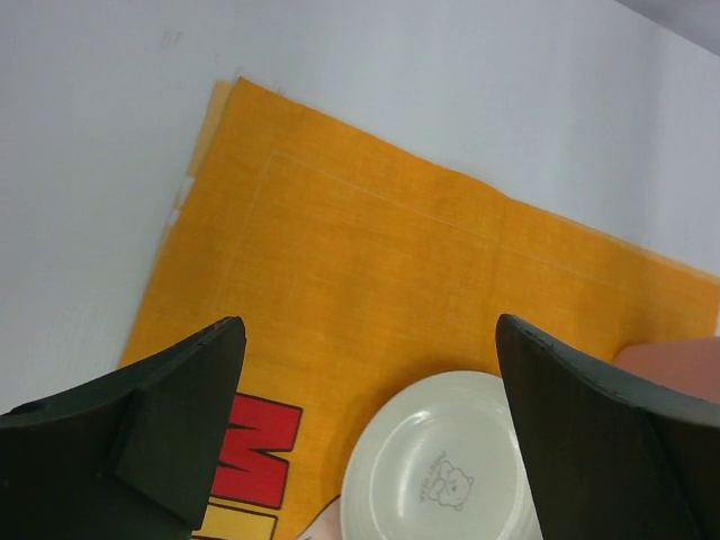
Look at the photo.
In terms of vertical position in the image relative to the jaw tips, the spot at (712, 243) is further up.
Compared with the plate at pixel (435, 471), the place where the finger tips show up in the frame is higher.
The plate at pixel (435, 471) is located 10.7in from the end effector's fingertips.
